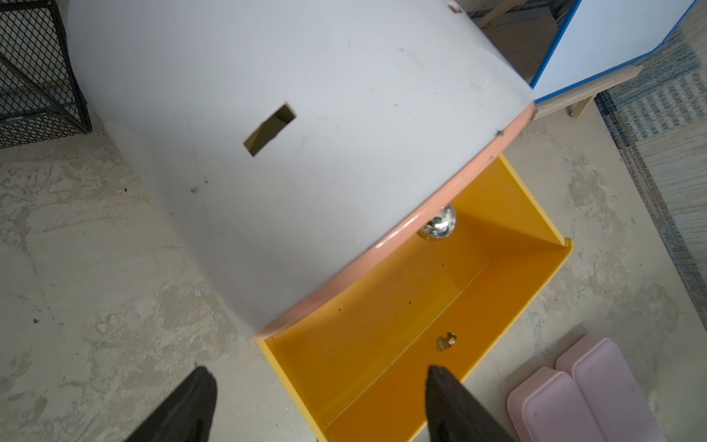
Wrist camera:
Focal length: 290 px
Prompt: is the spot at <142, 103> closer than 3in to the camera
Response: no

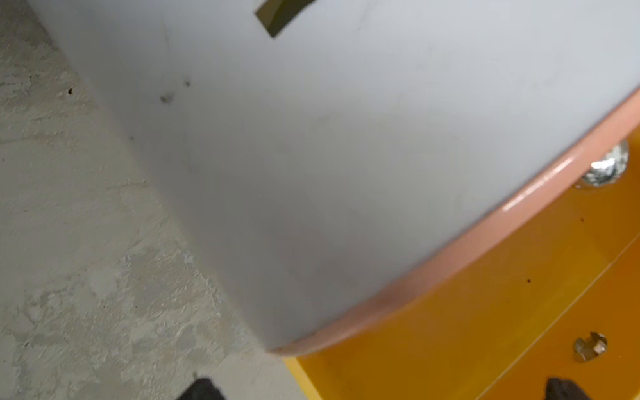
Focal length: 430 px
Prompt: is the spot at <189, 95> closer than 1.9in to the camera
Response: no

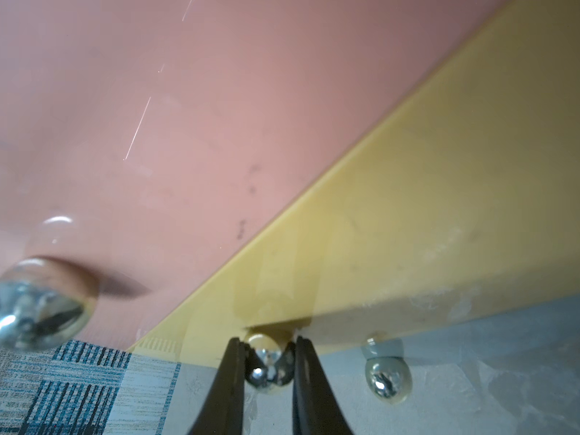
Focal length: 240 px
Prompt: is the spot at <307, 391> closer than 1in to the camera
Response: no

